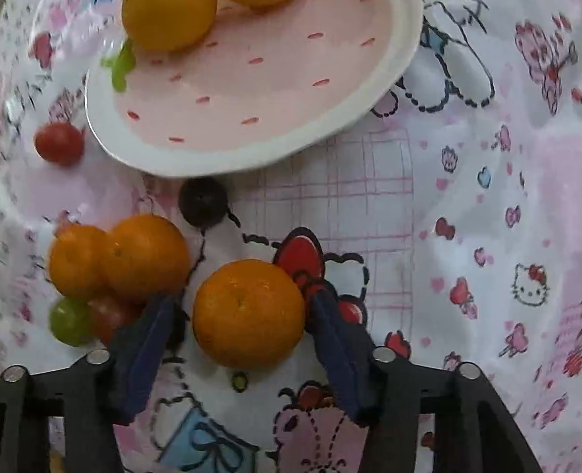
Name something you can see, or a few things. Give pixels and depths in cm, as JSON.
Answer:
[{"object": "dark berry", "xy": [203, 201], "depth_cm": 13.6}, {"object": "lone tangerine", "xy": [249, 312], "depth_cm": 9.9}]

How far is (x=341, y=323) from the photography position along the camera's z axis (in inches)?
3.75

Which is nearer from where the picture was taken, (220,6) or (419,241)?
(419,241)

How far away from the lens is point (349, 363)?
0.079 metres

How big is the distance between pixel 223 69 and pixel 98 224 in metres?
0.118

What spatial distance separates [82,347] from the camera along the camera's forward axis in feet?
0.474

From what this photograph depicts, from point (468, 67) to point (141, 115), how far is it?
17.5cm

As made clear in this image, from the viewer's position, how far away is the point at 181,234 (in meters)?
0.136

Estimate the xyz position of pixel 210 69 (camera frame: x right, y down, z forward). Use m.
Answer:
(-0.044, -0.097, 0.154)

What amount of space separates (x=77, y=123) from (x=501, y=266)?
263 mm

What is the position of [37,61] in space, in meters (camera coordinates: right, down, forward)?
(-0.222, -0.160, 0.170)

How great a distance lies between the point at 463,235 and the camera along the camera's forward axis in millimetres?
107

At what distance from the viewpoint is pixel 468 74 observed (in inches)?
4.38

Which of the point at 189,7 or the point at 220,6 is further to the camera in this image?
the point at 220,6

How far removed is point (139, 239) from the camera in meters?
0.118

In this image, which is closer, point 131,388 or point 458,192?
point 131,388

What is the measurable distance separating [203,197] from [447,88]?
12.6 centimetres

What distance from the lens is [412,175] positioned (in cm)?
11.8
